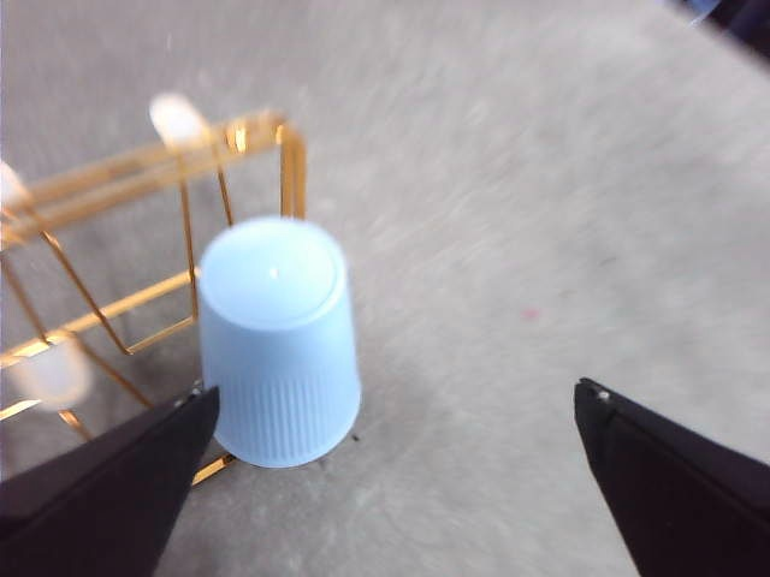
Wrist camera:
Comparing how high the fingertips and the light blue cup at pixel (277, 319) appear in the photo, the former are lower.
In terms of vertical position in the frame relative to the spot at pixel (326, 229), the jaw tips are further down.
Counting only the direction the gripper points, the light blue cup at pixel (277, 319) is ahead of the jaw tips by 0.08 m.
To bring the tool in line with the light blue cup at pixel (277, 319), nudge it left.
